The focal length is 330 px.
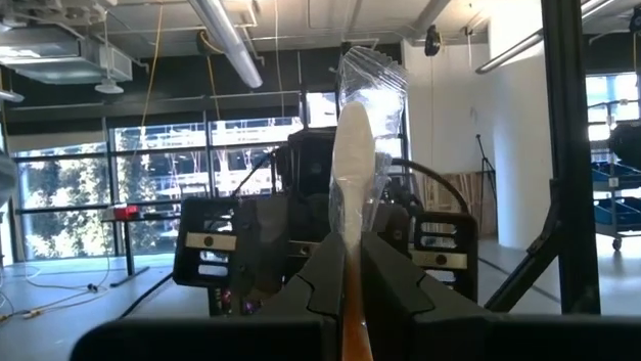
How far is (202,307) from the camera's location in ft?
9.573

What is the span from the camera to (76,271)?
161.27 inches

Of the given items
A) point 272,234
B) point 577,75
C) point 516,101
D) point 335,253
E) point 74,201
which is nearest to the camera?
point 335,253

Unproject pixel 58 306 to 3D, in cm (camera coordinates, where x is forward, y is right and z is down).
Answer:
(310.6, -247.9, 119.2)

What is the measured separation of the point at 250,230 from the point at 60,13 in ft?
13.470

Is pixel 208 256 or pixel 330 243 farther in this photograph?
pixel 208 256

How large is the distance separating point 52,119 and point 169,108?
1.524 meters

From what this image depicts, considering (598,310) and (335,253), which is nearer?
(335,253)

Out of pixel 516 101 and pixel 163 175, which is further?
pixel 163 175

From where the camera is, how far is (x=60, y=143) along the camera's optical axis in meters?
4.258

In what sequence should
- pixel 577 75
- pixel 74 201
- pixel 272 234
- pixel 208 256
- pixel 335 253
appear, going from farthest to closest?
pixel 74 201 → pixel 577 75 → pixel 208 256 → pixel 272 234 → pixel 335 253

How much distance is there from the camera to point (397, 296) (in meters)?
0.066

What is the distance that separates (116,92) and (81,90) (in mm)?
516

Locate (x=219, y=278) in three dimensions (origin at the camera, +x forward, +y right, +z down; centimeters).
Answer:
(21.1, -6.5, 6.3)

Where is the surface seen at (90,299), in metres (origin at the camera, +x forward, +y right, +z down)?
(3.276, -2.298, 1.186)

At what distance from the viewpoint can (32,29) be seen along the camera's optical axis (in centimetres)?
340.5

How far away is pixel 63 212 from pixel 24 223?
531mm

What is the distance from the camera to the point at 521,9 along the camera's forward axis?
147.51 inches

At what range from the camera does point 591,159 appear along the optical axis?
43.3 cm

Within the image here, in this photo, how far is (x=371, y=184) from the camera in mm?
104

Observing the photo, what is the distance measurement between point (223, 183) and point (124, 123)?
1514 millimetres

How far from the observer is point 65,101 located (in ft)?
13.995

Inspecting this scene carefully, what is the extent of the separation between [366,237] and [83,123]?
5.241 metres
